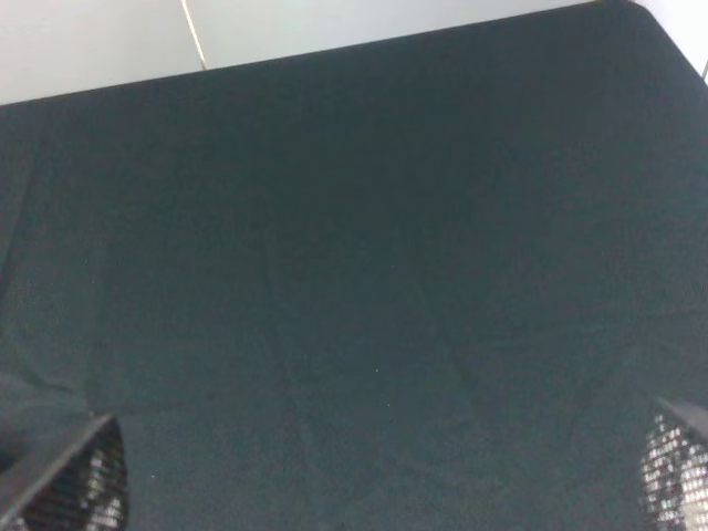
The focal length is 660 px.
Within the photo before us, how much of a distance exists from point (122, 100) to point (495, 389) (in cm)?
45.3

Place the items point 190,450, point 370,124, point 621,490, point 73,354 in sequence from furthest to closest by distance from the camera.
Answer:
point 370,124 > point 73,354 > point 190,450 > point 621,490

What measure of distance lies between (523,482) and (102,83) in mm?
523

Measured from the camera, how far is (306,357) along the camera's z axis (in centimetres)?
42.3

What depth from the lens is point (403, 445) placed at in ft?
1.237

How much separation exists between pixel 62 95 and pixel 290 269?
0.335 metres

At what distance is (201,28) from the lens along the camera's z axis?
1.992 feet

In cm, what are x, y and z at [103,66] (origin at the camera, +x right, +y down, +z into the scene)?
(-23.1, -18.9, 62.7)

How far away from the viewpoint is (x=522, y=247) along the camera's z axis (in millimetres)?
462

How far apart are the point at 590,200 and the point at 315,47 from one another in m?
0.303

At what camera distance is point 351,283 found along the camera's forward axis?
45.9cm

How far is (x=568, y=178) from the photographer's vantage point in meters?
0.501

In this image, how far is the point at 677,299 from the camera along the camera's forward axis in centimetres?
42.0

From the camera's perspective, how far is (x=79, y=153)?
1.944ft

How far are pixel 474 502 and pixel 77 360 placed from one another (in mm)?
268

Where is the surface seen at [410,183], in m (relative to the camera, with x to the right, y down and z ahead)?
(0.046, -0.068, 0.518)

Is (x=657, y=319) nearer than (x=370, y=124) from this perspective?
Yes

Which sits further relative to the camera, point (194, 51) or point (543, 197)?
point (194, 51)

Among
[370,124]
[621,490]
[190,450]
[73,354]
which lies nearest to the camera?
[621,490]

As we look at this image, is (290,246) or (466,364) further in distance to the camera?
(290,246)

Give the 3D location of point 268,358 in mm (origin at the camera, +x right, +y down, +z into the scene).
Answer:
(-53, 57, 426)

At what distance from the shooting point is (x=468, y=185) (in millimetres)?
509

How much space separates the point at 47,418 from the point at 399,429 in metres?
0.218
